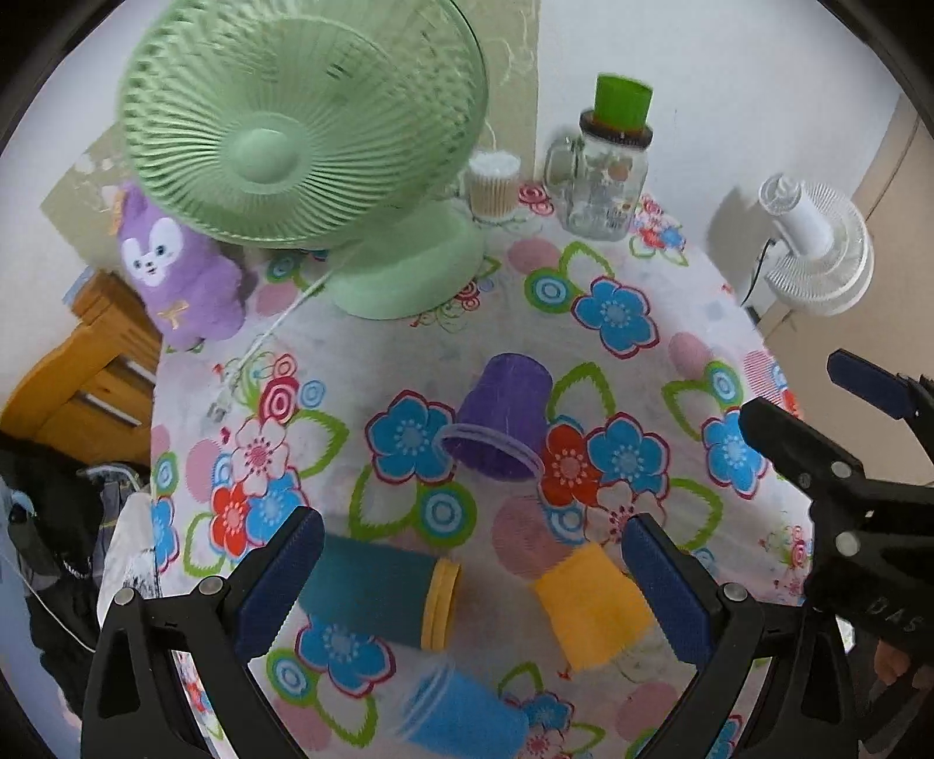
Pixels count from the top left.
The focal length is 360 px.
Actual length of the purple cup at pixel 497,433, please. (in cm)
Roughly 8.9 centimetres
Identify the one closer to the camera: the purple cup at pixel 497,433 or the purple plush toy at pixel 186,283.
The purple cup
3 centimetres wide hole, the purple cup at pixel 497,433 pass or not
No
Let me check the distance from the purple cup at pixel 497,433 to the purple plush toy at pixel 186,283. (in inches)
Roughly 13.3 inches
